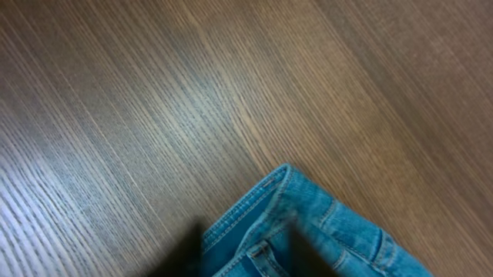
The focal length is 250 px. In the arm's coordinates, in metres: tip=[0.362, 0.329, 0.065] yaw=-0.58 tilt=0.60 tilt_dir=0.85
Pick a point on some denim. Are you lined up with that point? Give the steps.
Denim: pixel (245, 238)
Where the gripper would land, going straight down: (234, 203)
Offset right in the image ≈ 0.007 m
Offset up in the image ≈ -0.022 m
Image right, in the arm's axes = (cos(yaw), sin(yaw)) = (cos(-0.58), sin(-0.58)) = (0.836, -0.548)
Image up, in the arm's axes = (-sin(yaw), cos(yaw)) = (0.548, 0.836)
Move = offset right × image right + offset up × image up = 0.007 × (0.836, -0.548) + (-0.022) × (0.548, 0.836) = (-0.006, -0.022) m
Target = tip + move = (0.362, 0.329) + (-0.006, -0.022) = (0.356, 0.307) m
Distance to move = √((-0.006)² + (-0.022)²) = 0.023 m
Lined up (within 0.02 m)? 0.023 ≥ 0.02, so no
